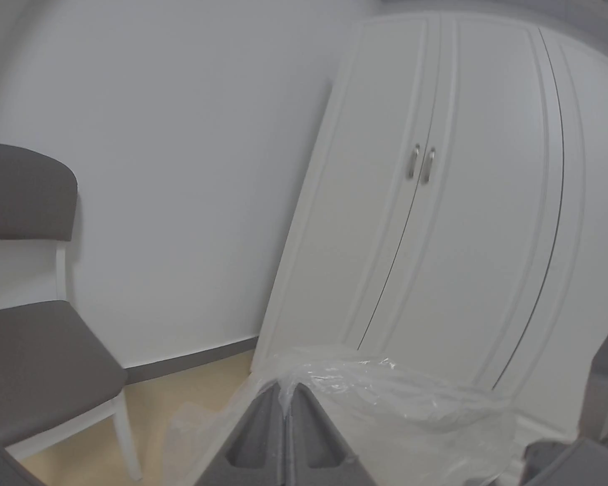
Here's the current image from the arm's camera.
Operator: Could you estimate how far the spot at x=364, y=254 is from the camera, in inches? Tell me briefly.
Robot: The spot at x=364, y=254 lies at roughly 25.3 in from the camera.
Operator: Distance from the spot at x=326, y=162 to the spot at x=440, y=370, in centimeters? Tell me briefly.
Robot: Measured in 3D, the distance from the spot at x=440, y=370 to the spot at x=326, y=162 is 74.4 cm.
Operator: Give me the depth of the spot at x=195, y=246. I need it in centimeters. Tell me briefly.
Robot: The camera is separated from the spot at x=195, y=246 by 74.2 cm.
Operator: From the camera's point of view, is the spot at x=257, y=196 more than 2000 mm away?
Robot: no
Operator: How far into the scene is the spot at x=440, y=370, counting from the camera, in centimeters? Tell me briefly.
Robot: The distance from the camera to the spot at x=440, y=370 is 46.8 cm.
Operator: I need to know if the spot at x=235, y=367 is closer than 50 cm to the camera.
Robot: no
